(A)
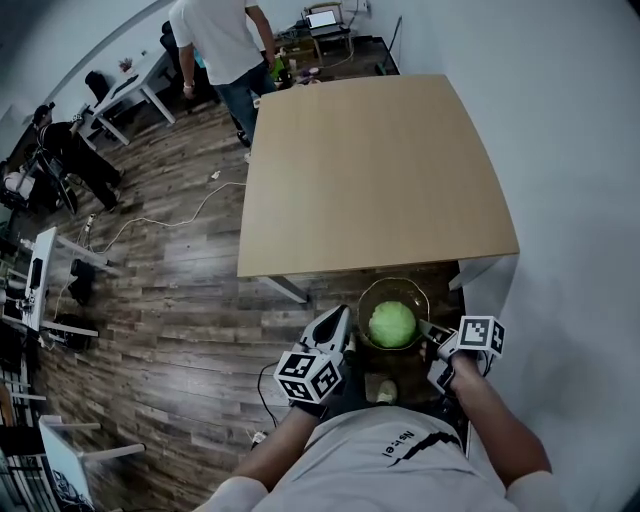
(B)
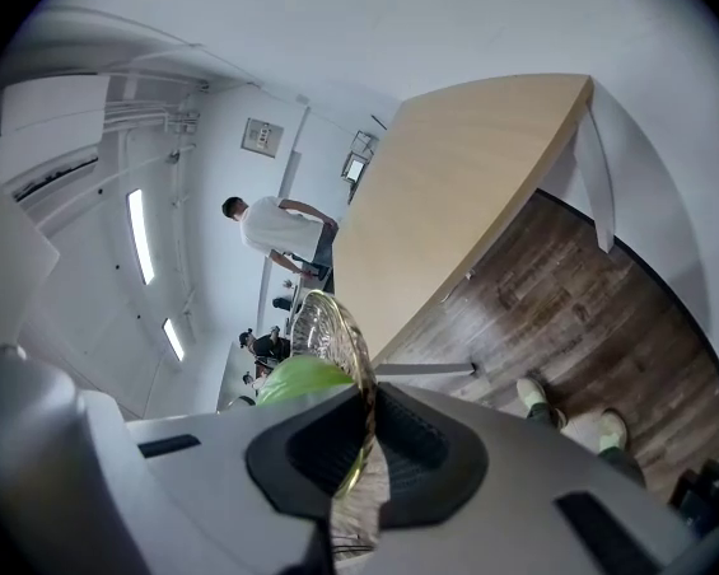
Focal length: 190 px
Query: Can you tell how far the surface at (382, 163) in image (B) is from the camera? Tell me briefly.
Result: Roughly 32.0 in.
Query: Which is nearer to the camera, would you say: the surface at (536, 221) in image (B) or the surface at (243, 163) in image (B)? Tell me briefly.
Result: The surface at (536, 221) in image (B) is closest.
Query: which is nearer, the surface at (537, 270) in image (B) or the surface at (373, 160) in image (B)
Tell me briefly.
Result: The surface at (537, 270) in image (B), it seems.
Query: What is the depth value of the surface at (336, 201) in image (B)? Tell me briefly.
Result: Close to 122.4 in.
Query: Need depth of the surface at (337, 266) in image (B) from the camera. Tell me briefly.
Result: Close to 42.1 in.
